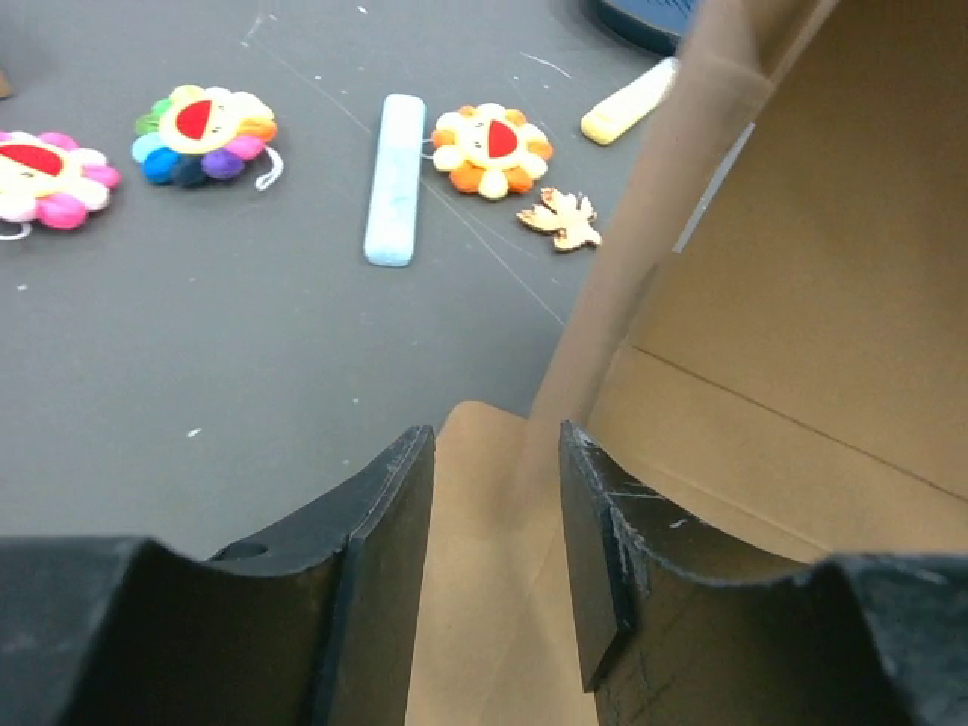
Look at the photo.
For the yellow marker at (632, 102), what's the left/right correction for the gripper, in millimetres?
Right by 88 millimetres
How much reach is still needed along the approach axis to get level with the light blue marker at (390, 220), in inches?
Roughly 6.2 inches
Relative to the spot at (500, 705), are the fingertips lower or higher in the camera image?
Higher
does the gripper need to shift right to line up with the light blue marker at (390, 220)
No
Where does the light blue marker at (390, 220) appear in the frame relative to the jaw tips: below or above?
Above
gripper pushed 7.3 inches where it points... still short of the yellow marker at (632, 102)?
Yes
